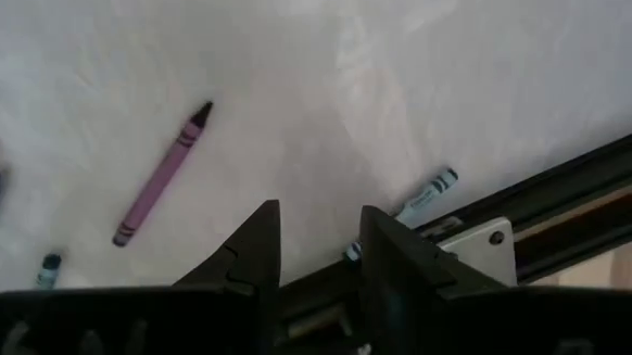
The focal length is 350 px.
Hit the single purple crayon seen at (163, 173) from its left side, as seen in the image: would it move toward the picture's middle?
yes
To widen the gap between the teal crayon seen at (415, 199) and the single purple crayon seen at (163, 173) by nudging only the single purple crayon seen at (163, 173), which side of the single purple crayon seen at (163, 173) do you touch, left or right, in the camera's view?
right
